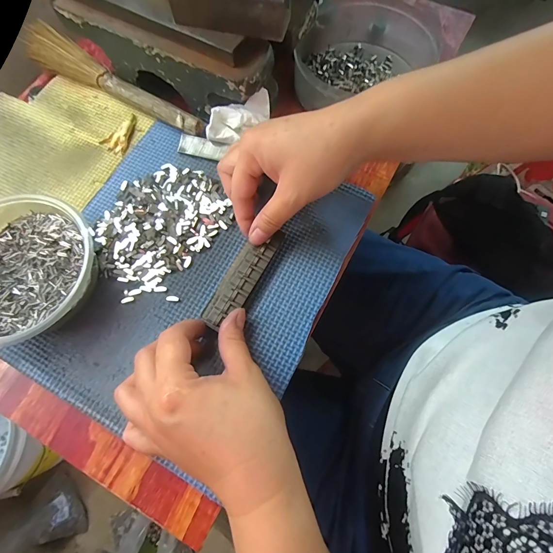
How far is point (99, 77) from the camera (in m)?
0.324
